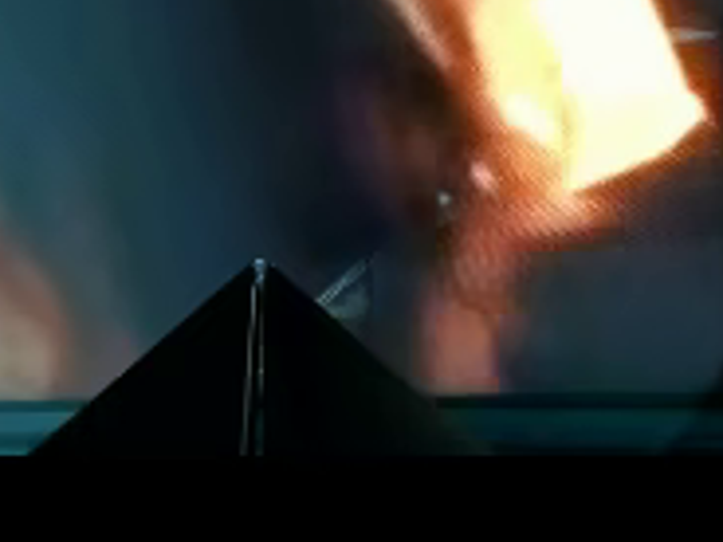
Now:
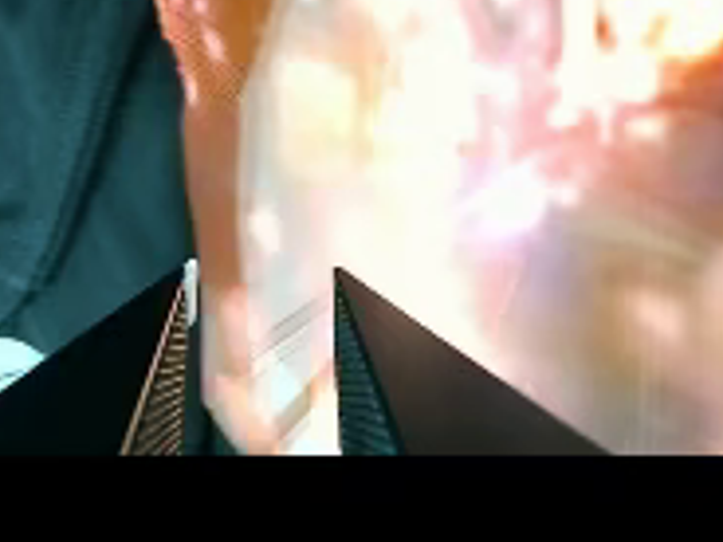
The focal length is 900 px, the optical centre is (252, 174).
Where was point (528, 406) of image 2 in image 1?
on the gripper
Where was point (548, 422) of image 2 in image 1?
on the gripper
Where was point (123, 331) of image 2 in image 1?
on the gripper
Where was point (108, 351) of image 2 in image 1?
on the gripper
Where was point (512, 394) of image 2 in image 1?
on the gripper
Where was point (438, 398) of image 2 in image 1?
on the gripper
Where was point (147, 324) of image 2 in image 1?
on the gripper
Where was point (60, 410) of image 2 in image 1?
on the gripper
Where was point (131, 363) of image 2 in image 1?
on the gripper
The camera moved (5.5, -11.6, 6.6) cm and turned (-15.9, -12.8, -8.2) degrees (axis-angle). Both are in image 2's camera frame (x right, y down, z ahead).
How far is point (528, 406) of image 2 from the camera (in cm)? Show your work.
Same point in image 1: it moves with the camera, so can't triangulate
Depth: about 13.3 cm
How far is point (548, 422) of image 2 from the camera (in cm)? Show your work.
Same point in image 1: it moves with the camera, so can't triangulate
Depth: about 12.9 cm
